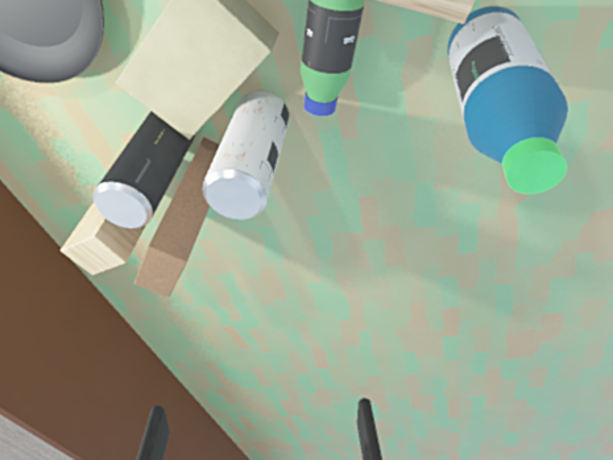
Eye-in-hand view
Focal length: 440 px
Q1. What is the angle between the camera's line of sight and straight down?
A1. 46 degrees

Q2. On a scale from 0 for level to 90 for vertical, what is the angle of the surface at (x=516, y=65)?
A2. 90 degrees

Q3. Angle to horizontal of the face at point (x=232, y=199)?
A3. 0 degrees

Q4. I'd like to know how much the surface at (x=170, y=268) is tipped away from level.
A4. 0 degrees

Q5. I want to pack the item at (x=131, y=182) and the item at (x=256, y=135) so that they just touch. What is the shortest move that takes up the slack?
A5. 53 mm

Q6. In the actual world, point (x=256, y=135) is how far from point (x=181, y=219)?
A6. 103 mm

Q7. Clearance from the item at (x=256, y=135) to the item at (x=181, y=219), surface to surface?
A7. 36 mm

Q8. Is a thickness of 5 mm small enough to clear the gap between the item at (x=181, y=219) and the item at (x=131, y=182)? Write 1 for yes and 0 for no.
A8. 1

